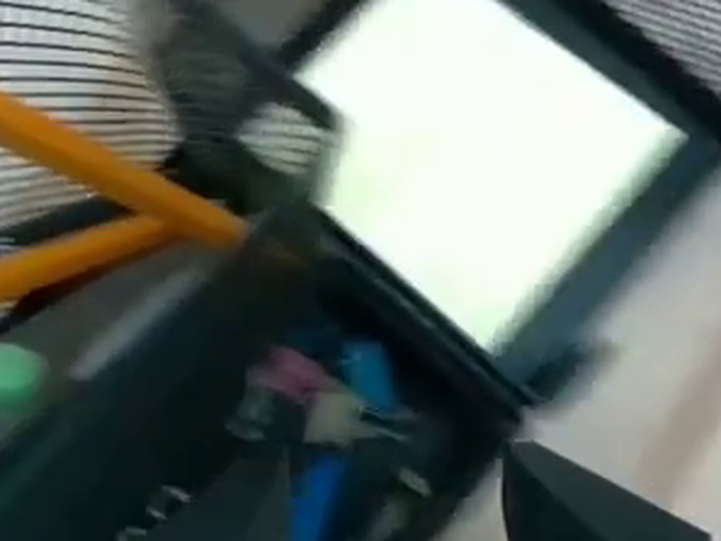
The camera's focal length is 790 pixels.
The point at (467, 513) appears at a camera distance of 18.1 centimeters.
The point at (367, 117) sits 20.2 centimeters from the camera.
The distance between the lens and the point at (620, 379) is 19.2 centimeters.
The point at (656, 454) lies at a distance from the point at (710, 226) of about 5.9 centimeters.
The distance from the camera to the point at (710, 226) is 20.3 centimeters.
